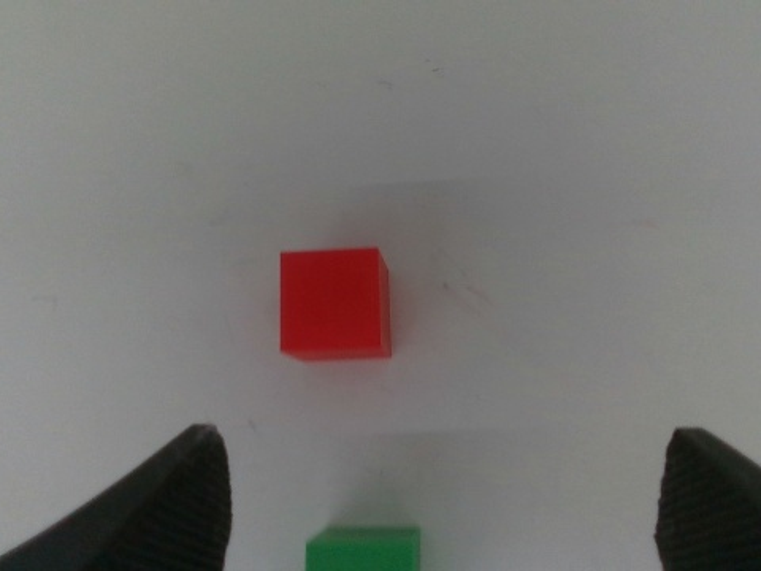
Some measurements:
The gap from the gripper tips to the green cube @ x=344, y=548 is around 9.2 in.
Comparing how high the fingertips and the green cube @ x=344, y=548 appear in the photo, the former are higher.
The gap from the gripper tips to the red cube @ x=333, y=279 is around 9.1 in.
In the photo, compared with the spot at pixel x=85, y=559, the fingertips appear higher.
